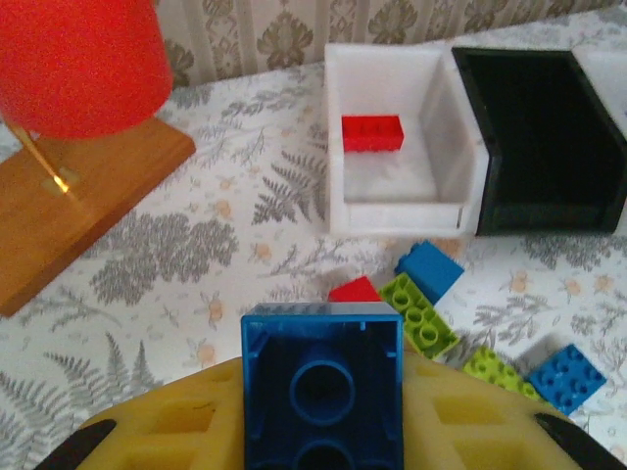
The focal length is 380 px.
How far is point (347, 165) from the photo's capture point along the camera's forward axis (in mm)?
379

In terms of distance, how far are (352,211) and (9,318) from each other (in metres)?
0.276

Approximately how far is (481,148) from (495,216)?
2.24 inches

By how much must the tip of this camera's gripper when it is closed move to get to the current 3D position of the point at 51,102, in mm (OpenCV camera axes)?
(-110, -89, 61)

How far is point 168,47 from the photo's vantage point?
402 mm

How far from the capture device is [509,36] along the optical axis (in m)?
0.514

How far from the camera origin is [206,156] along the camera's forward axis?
1.247 ft

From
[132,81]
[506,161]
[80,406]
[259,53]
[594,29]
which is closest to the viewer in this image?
[132,81]

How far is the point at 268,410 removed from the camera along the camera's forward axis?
3.30 inches

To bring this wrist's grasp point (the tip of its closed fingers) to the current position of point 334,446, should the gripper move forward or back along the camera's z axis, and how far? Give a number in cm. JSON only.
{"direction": "back", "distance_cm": 1.7}

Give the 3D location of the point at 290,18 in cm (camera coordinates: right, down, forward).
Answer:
(-3.0, -24.4, 42.4)

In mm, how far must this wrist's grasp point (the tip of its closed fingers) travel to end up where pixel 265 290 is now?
221

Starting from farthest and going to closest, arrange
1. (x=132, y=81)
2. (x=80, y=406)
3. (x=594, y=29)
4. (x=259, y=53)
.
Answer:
1. (x=594, y=29)
2. (x=259, y=53)
3. (x=80, y=406)
4. (x=132, y=81)

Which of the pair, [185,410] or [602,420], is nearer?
[185,410]

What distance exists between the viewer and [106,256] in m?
0.320

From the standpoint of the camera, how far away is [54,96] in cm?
15.3

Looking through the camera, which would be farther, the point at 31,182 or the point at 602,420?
the point at 31,182

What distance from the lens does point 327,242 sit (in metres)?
0.336

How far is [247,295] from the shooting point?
12.10 inches

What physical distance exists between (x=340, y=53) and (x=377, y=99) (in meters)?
0.065

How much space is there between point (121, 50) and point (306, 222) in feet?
0.702

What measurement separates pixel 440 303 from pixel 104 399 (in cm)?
26.1

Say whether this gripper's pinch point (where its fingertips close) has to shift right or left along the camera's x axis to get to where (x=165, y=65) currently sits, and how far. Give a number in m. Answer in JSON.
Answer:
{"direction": "left", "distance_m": 0.075}

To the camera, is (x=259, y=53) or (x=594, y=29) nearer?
(x=259, y=53)

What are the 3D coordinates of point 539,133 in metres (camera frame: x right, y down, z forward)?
(0.236, -0.108, 0.401)

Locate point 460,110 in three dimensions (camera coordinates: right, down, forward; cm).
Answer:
(12.1, -10.6, 32.0)

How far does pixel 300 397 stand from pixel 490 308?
0.274 m
